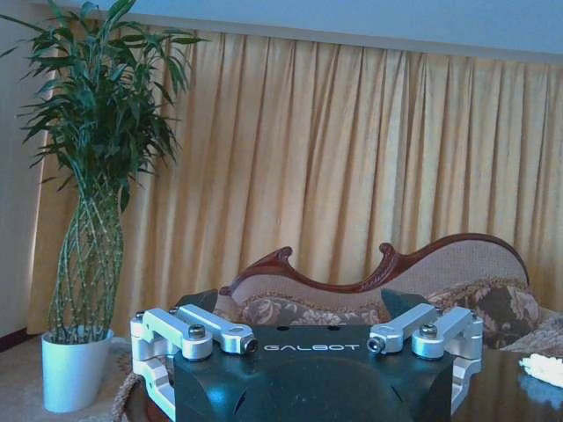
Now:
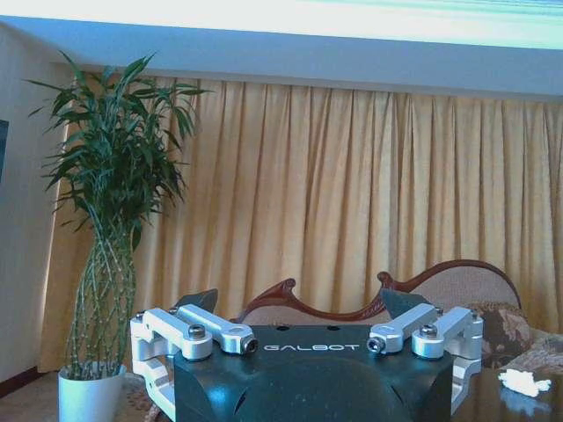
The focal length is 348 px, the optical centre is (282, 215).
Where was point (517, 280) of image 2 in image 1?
[526, 257]
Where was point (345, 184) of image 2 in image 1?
[349, 149]
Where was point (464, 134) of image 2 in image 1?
[480, 100]
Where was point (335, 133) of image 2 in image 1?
[341, 94]
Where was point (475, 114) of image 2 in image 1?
[494, 78]
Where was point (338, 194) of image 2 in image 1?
[341, 160]
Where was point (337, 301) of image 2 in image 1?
[335, 272]
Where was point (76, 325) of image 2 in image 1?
[59, 288]
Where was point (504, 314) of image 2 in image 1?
[512, 291]
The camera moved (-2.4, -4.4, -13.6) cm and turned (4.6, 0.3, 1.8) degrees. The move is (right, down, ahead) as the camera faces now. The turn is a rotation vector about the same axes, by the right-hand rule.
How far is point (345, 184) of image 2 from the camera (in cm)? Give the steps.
In image 1: (349, 149)
Lens distortion: small
Without the rotation = (349, 149) rotated by (-4.6, -0.3, -1.8) degrees = (345, 176)
Shift in y = 176 − 184 = -8 px, too small to triangulate
Estimated depth ≈ 267.9 cm
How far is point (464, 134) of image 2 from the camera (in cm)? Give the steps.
In image 1: (480, 100)
Lens distortion: small
Without the rotation = (480, 100) rotated by (-4.6, -0.3, -1.8) degrees = (470, 125)
Shift in y = 125 − 134 = -9 px, too small to triangulate
Estimated depth ≈ 273.2 cm
